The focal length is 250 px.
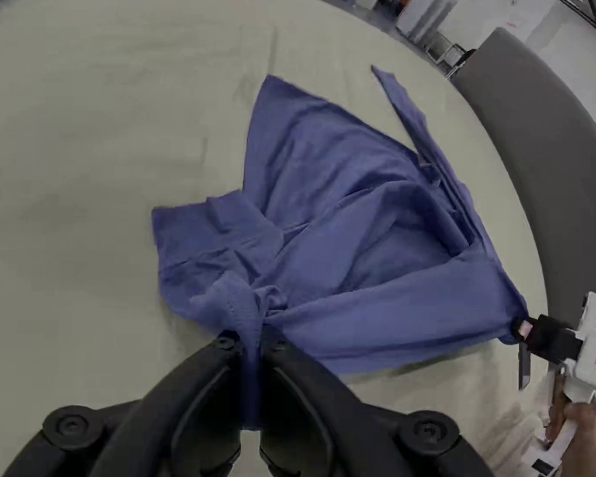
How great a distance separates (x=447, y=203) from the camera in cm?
36.6

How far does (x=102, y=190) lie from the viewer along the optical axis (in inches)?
5.97

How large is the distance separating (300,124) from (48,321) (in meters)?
0.316

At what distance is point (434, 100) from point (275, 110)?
2.062 ft

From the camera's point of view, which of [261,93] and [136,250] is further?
[261,93]

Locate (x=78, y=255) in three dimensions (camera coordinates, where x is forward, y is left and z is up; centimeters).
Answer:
(12.9, 15.4, -1.5)

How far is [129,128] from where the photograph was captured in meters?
0.179

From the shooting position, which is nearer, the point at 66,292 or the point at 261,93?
the point at 66,292

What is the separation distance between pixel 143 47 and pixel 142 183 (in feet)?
0.775

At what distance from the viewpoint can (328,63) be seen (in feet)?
1.288

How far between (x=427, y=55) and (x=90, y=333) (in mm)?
7372

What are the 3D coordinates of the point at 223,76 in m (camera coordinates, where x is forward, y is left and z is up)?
(0.257, 0.087, 0.204)

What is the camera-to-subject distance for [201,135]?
211 mm

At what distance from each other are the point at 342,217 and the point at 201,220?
0.134 meters

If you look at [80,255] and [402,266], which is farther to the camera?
[402,266]

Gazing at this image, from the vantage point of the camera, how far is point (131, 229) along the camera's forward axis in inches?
6.10

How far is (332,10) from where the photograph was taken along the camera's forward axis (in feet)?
2.287

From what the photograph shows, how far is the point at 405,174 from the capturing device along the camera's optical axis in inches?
12.76

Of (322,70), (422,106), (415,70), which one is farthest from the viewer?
(415,70)

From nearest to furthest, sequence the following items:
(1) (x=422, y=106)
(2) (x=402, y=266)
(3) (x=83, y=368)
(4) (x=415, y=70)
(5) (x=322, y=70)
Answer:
(3) (x=83, y=368), (2) (x=402, y=266), (5) (x=322, y=70), (1) (x=422, y=106), (4) (x=415, y=70)

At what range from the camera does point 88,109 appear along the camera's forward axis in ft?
0.538

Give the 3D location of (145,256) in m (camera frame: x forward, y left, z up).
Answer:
(0.155, 0.109, -0.014)

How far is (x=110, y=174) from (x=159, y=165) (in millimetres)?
44
